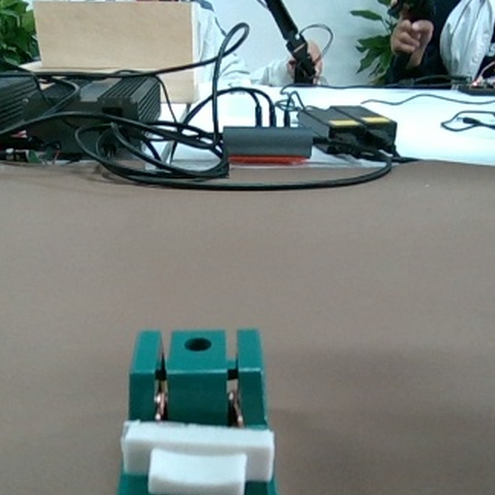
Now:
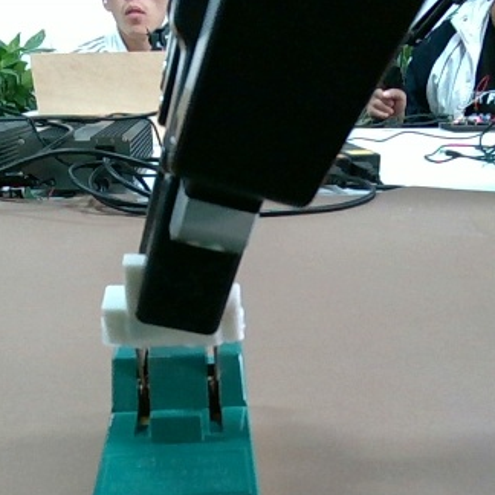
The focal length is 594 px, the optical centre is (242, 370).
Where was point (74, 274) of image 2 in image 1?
[81, 251]
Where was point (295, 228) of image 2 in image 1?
[308, 205]
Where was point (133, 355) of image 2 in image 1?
[151, 368]
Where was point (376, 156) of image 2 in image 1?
[392, 124]
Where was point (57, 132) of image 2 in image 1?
[62, 90]
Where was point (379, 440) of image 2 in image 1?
[397, 451]
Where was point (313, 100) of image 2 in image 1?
moved
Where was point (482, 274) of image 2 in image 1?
out of view
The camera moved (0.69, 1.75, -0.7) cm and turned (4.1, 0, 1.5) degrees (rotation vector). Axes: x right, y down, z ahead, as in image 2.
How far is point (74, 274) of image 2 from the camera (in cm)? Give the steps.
Same point in image 1: (81, 251)
Lens distortion: small
Corrected for the turn = (81, 251) rotated by (-4.1, 0, -1.5) degrees = (80, 299)
Parallax in y = 299 - 274 = 25 px
Pixels from centre = 299 - 370 = -71 px
Depth = (focal length * move down - pixels from centre * move ahead) / parallax = (594 * 1.75 - (-71) * (-0.7)) / 25 = (1039.5 - 49.7) / 25 = 989.8 / 25 = 39.6 cm
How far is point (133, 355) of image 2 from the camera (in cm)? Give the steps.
Same point in image 1: (151, 368)
Lens distortion: small
Corrected for the turn = (151, 368) rotated by (-4.1, 0, -1.5) degrees = (151, 413)
Parallax in y = 413 - 355 = 58 px
Pixels from centre = 413 - 370 = 43 px
Depth = (focal length * move down - pixels from centre * move ahead) / parallax = (594 * 1.75 - 43 * (-0.7)) / 58 = (1039.5 - (-30.1)) / 58 = 1069.6 / 58 = 18.4 cm
